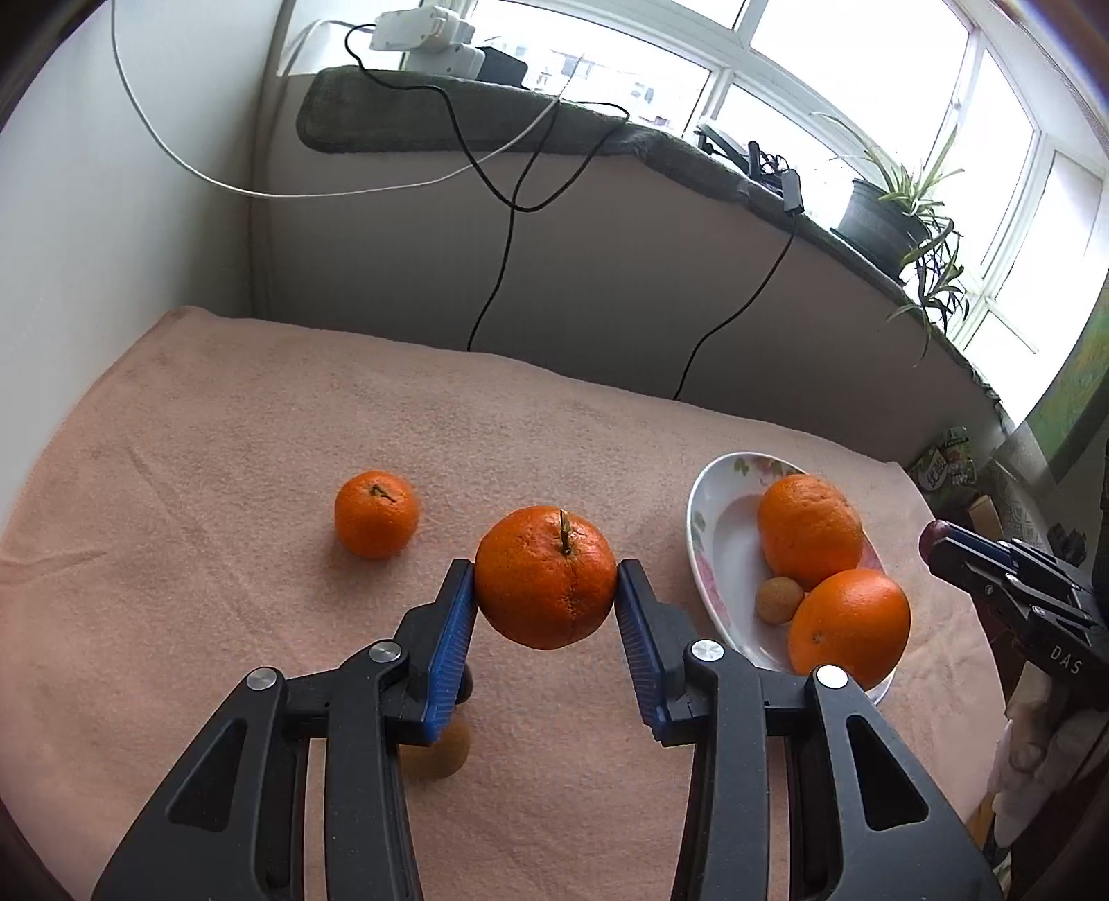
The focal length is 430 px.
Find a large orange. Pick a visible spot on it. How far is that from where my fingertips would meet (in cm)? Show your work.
Where the fingertips would meet: at (545, 572), depth ≈ 13.1 cm
Large orange: at (545, 567), depth ≈ 10.5 cm
Forward = object depth − fingertip depth = 10.5 − 13.1 = -2.6 cm
Right of the fingertips ≈ 0.0 cm
Down from the fingertips ≈ -0.8 cm
Distance = √(forward² + right² + down²) = √((-2.6)² + 0.0² + (-0.8)²) = 2.7 cm
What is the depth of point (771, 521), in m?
0.210
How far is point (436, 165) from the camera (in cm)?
29.8
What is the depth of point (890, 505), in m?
0.351
